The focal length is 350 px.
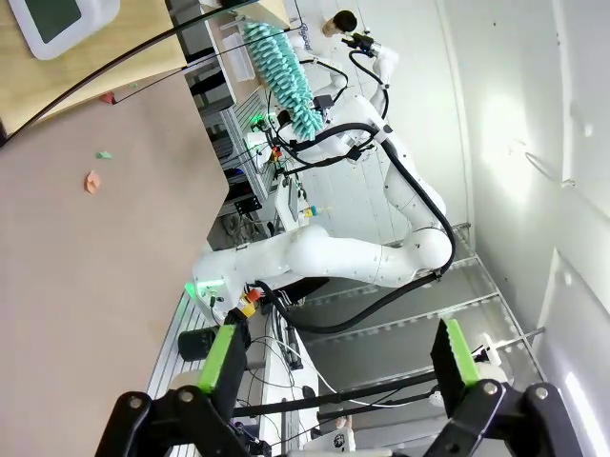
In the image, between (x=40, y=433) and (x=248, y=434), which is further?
(x=248, y=434)

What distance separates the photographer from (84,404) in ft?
1.051

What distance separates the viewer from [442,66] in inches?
119.26

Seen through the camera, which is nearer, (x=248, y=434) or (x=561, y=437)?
(x=561, y=437)

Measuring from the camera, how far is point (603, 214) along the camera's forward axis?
1480mm

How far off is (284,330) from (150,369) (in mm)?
869

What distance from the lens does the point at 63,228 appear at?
14.62 inches

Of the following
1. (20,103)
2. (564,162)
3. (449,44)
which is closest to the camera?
(20,103)

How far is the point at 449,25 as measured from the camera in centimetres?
275.2

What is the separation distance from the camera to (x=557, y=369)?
233.4 centimetres

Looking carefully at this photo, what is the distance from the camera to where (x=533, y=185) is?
90.65 inches

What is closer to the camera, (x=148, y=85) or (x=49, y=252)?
(x=49, y=252)

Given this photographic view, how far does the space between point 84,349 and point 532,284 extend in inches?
131.84

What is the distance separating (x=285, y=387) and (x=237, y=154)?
129.1 cm

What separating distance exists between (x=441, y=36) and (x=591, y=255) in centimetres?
245.1

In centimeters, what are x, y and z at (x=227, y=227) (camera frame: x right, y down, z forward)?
(-74.7, -6.5, 321.6)

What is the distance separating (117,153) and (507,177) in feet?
10.199

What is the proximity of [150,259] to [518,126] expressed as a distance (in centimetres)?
270.1

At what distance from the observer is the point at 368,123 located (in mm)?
861

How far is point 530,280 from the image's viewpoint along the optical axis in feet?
8.935

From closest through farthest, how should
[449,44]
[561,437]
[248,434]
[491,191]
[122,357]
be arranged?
[561,437] → [122,357] → [248,434] → [449,44] → [491,191]

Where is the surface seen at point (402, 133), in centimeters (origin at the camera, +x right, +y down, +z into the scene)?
(102.2, -106.3, 346.6)

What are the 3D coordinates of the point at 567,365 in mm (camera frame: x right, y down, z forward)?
(2189, 1100, 2150)
